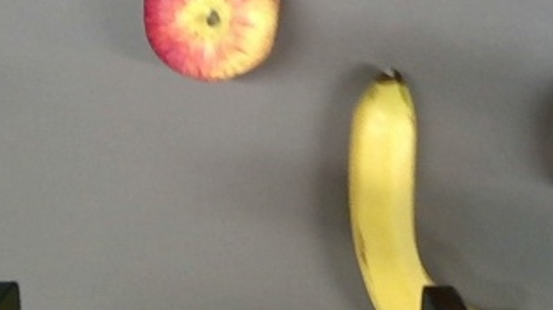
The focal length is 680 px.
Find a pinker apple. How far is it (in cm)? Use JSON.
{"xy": [212, 0], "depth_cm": 34.1}
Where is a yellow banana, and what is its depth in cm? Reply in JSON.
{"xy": [384, 126], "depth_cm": 37.7}
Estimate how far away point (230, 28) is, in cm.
34.2
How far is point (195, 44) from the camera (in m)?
0.343
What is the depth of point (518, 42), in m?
0.400
